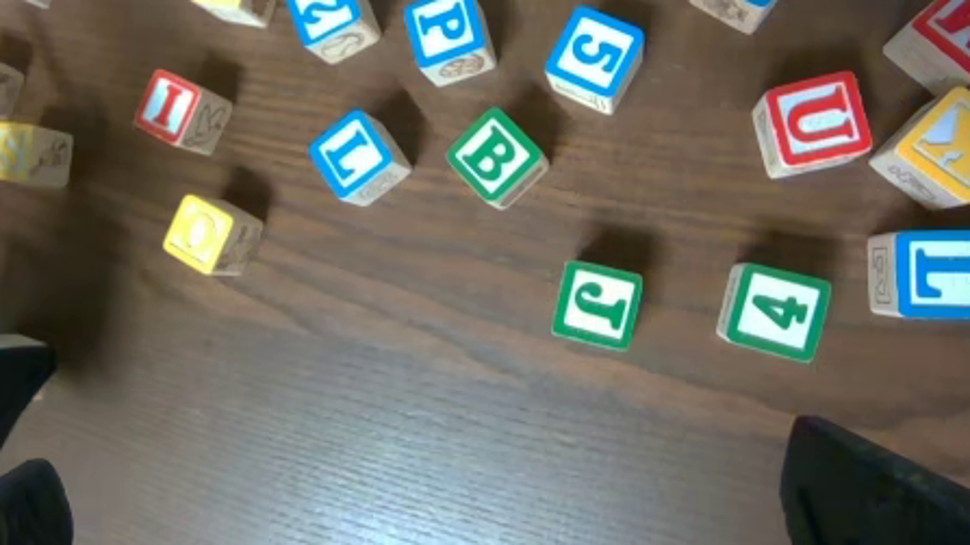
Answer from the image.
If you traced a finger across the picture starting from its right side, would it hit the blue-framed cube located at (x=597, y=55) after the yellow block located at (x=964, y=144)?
yes
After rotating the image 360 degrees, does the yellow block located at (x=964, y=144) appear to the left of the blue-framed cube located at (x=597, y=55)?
no
